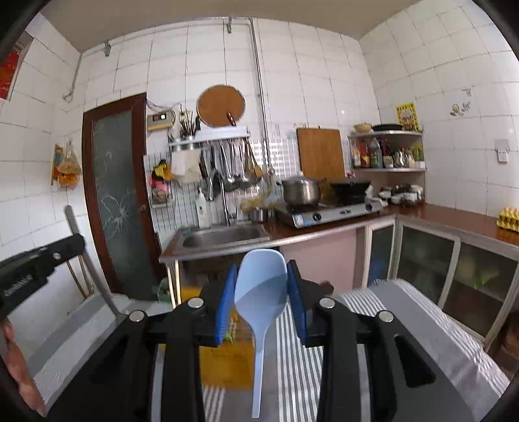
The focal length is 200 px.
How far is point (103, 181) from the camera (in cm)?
123.4
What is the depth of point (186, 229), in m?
1.371
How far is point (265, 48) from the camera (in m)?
1.331
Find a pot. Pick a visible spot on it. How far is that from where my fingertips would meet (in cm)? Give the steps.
Where the fingertips would meet: pixel (262, 268), depth ≈ 12.9 cm
Pot: pixel (300, 189), depth ≈ 118.4 cm
Ahead = object depth - fingertip depth = 118.4 - 12.9 = 105.5 cm
Right of the fingertips ≈ 23.9 cm
Down from the fingertips ≈ -17.8 cm
Distance = √(ahead² + right² + down²) = √(105.5² + 23.9² + (-17.8)²) = 109.6 cm
